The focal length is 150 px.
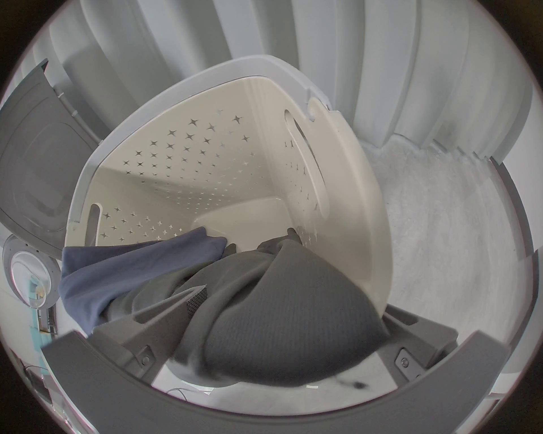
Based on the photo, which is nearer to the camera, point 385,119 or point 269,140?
point 269,140

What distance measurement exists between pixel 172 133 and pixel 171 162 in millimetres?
68

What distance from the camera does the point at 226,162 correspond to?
0.961 ft

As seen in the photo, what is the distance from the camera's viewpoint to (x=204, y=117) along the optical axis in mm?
205

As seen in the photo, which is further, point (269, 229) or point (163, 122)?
point (269, 229)

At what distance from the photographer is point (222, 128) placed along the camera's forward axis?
0.743 feet

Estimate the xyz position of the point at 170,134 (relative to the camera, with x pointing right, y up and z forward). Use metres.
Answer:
(-0.188, 0.153, 0.216)

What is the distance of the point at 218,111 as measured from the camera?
0.653ft

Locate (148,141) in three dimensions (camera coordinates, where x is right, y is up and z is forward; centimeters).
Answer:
(-24.3, 14.9, 21.7)

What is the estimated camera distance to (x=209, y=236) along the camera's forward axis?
0.419 m

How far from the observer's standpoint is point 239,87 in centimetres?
17.1

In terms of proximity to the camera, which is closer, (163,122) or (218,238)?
(163,122)

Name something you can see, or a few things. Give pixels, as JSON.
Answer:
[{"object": "cream laundry basket", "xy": [198, 86]}, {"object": "navy garment", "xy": [131, 266]}, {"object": "dark grey garment", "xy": [294, 317]}]

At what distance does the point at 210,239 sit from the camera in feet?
1.271

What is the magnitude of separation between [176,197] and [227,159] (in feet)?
0.615

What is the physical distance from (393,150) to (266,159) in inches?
23.36

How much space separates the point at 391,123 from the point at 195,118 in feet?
1.985

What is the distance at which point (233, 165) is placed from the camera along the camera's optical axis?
303 mm
